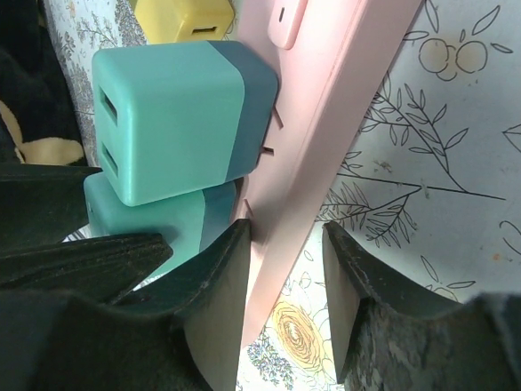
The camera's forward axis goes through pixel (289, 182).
Prompt: Camera-frame coordinates of the yellow plug (x right, y up, z forward), in centimeters?
Response: -4.4, 7.2, 15.2

Prompt: What move, in centimeters along the camera axes (x right, y up, z forward), would bring the gripper's fingertips exactly to the pink power strip?
Response: 1.0, 6.0, -5.5

